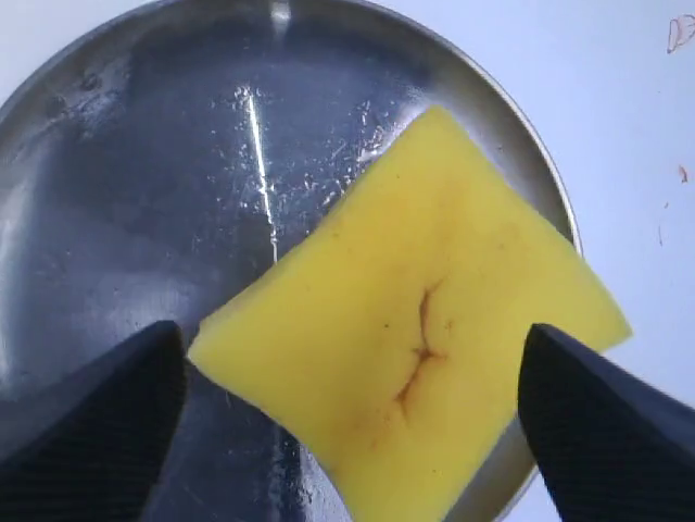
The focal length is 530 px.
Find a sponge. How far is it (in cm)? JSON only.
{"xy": [424, 338], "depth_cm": 18.5}
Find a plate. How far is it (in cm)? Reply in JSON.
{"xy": [131, 197], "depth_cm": 23.2}
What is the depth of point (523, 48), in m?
0.254
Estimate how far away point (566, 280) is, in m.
0.186
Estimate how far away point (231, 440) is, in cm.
23.0
